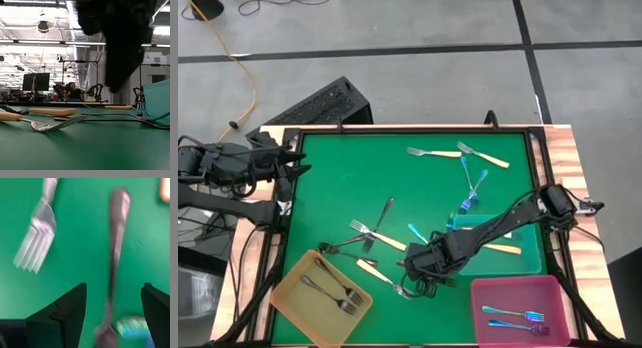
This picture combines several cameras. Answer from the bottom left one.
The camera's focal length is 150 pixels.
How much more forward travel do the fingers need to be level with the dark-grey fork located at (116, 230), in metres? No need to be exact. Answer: 0.05 m
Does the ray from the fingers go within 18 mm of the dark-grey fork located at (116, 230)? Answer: no
